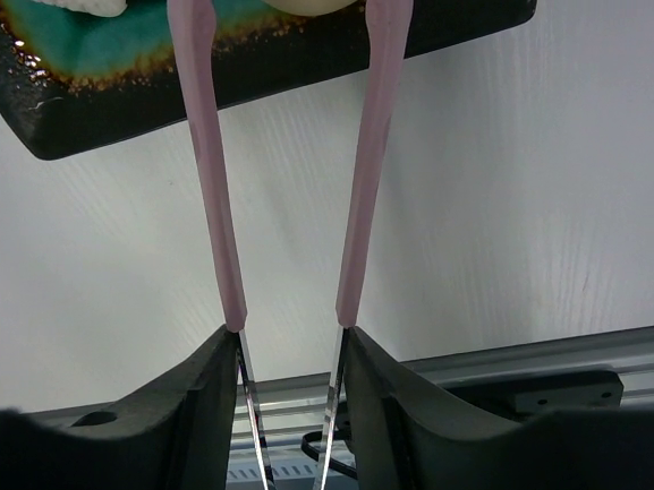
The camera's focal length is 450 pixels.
<question>Is the dark teal-topped tray at pixel column 78, row 82 positioned less than 300 mm from the arm's fingertips? Write 1 for yes and 0 for no.</question>
<answer>1</answer>
